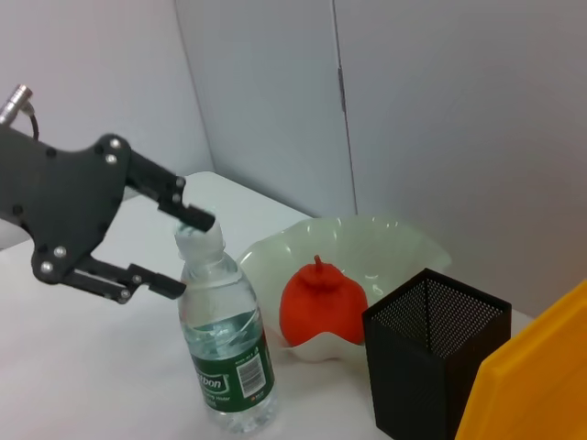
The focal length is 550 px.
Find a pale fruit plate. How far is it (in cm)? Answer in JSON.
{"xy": [404, 240], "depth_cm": 58.0}
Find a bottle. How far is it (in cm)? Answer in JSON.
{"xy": [227, 355], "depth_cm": 41.2}
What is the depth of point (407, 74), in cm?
51.8
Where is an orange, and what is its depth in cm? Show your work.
Pixel: (315, 302)
Endpoints: (281, 300), (367, 300)
Size in pixels = 367 − 281 = 86 px
True size ≈ 8.1 cm
Distance from the camera = focal length × true size / size in pixels = 550 × 8.1 / 86 = 51.8 cm
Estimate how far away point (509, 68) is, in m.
0.43
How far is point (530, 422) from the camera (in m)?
0.35
